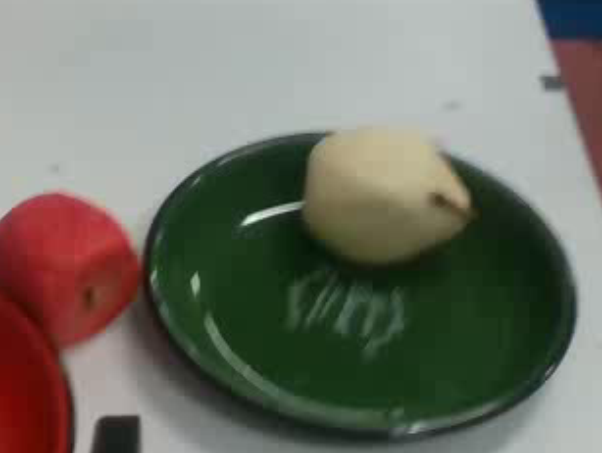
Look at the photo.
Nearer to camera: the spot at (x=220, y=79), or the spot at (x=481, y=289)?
spot at (x=481, y=289)
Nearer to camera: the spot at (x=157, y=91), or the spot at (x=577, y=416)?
spot at (x=577, y=416)
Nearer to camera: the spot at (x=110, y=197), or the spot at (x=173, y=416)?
spot at (x=173, y=416)
